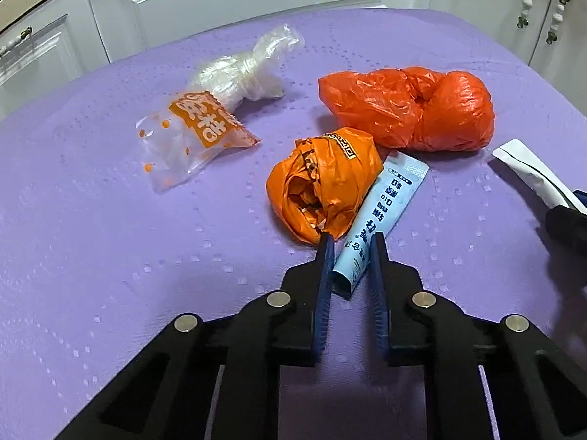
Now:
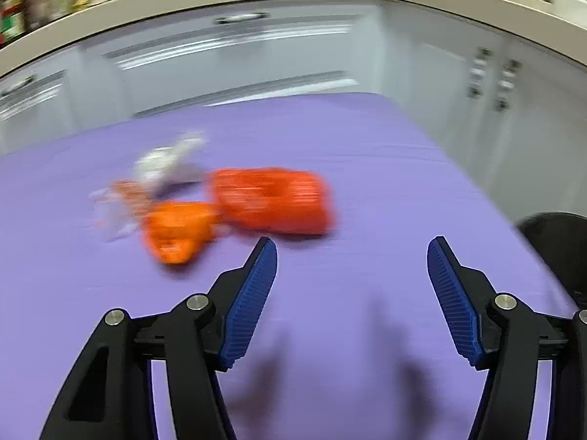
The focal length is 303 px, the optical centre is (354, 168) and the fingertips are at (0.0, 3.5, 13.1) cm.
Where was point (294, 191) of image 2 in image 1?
[452, 93]
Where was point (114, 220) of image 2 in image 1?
[174, 158]
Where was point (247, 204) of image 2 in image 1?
[393, 113]
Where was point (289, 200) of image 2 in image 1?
[446, 106]
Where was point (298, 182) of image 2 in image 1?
[456, 82]
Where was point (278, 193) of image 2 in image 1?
[430, 97]
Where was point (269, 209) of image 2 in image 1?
[420, 119]
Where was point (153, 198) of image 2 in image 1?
[229, 119]
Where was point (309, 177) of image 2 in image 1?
[467, 76]
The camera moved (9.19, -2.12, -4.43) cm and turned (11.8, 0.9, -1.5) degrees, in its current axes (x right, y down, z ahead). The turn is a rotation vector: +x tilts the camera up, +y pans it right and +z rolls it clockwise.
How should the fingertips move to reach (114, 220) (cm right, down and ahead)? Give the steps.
Same point in image 1: (174, 158)
Lens distortion: too large to triangulate
Depth ~ 18.7 cm
Right of the camera ~ -19.6 cm
Down from the camera ~ 4.3 cm
From the fingertips = (right, down, depth) - fingertips = (-19.6, 4.3, 18.7) - (0.0, 3.5, 13.1) = (-19.6, 0.8, 5.6) cm
Would closing now pinch that exact spot? no
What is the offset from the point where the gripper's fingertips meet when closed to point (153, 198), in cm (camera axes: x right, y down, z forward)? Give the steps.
Same point in image 1: (229, 119)
Lens distortion: too large to triangulate
Depth ~ 20.5 cm
Right of the camera ~ -16.3 cm
Down from the camera ~ 2.4 cm
From the fingertips = (right, down, depth) - fingertips = (-16.3, 2.4, 20.5) - (0.0, 3.5, 13.1) = (-16.3, -1.1, 7.4) cm
Would closing now pinch that exact spot? no
